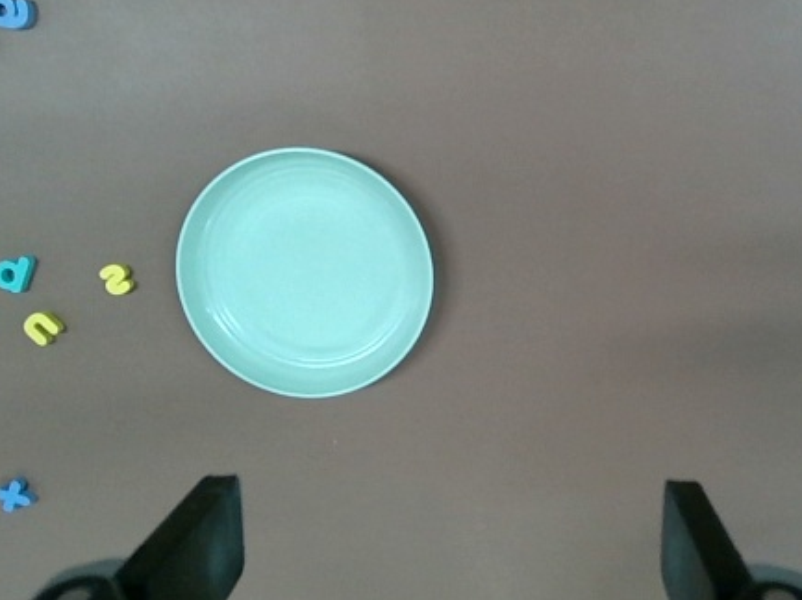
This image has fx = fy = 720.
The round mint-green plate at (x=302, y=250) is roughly 19.8 cm across.
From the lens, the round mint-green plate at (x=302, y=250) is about 57.1 cm away.
